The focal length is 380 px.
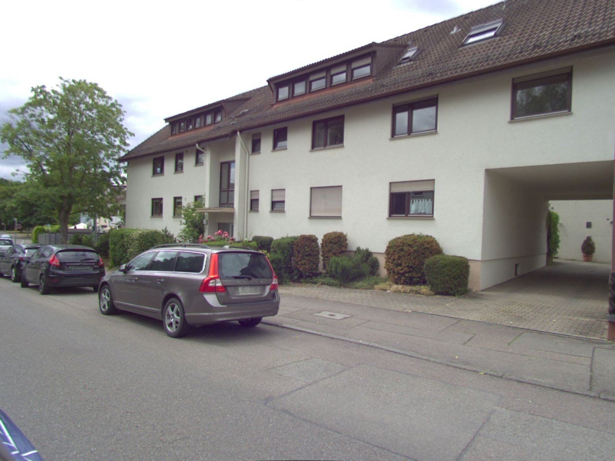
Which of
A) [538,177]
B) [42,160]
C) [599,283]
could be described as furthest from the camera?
[42,160]

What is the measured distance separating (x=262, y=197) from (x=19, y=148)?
20855 mm

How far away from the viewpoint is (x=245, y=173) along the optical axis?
61.1ft

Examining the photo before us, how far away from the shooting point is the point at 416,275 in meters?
11.7

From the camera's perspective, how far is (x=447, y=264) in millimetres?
10607

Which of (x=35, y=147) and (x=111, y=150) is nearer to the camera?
(x=35, y=147)

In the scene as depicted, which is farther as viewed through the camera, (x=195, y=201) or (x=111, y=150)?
(x=111, y=150)

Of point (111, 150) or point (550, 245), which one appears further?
point (111, 150)

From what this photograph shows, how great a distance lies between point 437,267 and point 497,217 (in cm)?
340

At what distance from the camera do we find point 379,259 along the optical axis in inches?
546

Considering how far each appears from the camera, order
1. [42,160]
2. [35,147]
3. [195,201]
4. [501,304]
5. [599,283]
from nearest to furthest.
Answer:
[501,304]
[599,283]
[195,201]
[42,160]
[35,147]

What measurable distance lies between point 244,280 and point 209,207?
14.4 meters

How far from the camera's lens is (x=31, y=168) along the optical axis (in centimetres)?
2628

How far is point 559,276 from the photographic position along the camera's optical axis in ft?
51.6

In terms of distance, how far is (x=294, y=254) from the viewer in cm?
1473

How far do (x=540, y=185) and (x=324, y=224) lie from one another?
833 cm

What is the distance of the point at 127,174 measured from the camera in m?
28.9

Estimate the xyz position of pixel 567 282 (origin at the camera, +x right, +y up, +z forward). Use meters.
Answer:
(9.43, -1.82, 14.04)

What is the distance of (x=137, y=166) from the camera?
27731 mm

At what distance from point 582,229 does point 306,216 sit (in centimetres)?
1759

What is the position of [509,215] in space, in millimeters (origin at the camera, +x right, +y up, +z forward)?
(7105, 520, 13604)

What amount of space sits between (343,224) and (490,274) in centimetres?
535

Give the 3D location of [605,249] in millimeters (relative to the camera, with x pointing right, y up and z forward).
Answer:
(16977, -1032, 22107)
